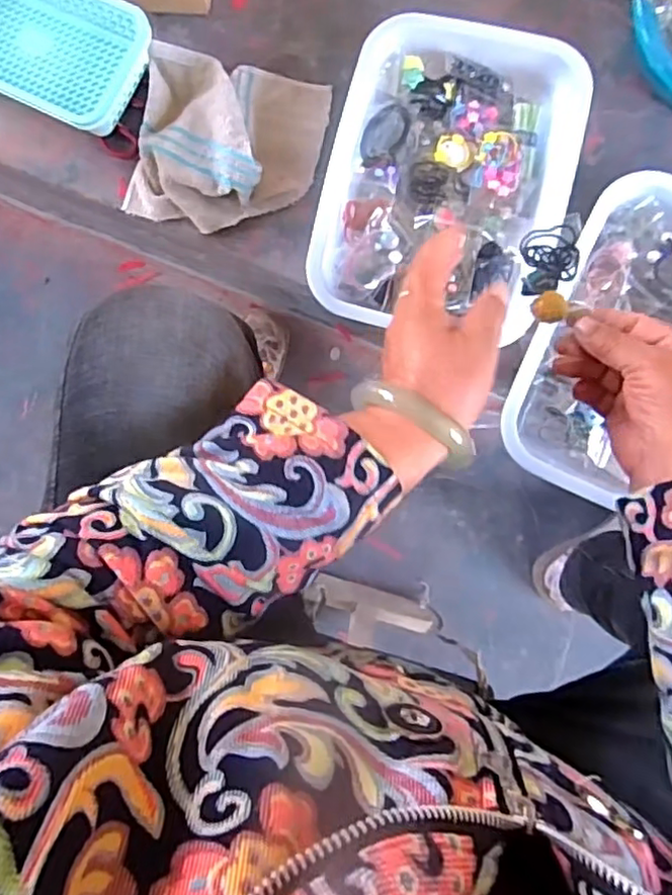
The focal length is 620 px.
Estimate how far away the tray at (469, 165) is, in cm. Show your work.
Opposite edges: (458, 19), (384, 327)
Physical span ≈ 30.2 cm
Apparent span = √((458 − 384)² + (327 − 19)²) = 317 px
Depth = focal length × physical span / apparent span = 620 × 30.2 / 317 = 59.1 cm
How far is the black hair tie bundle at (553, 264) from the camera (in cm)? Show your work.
Opposite edges: (536, 229), (536, 297)
Physical span ≈ 4.6 cm
Apparent span = 297 − 229 = 68 px
Depth = focal length × physical span / apparent span = 620 × 4.6 / 68 = 41.9 cm
